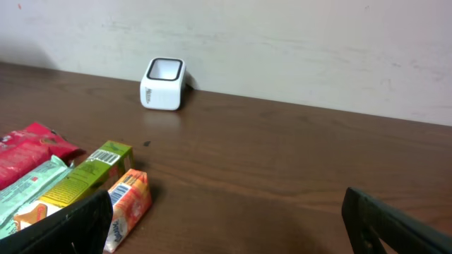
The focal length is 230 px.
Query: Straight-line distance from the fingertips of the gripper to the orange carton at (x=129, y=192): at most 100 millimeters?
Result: nope
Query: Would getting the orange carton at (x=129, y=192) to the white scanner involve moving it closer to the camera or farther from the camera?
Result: farther
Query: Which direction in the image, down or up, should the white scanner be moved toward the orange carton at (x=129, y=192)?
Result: down
